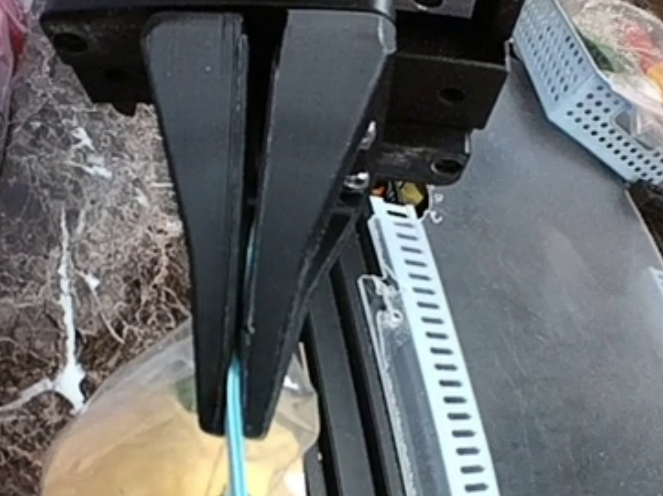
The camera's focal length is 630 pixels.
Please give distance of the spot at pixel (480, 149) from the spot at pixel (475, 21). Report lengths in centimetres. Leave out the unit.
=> 45.4
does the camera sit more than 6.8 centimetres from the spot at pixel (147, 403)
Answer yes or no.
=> Yes
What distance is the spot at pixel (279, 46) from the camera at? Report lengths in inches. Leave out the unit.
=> 4.6
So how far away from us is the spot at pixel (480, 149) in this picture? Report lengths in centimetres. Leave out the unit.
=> 56.8
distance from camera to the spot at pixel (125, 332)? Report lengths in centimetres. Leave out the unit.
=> 28.9
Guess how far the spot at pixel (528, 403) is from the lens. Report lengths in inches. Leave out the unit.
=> 15.7
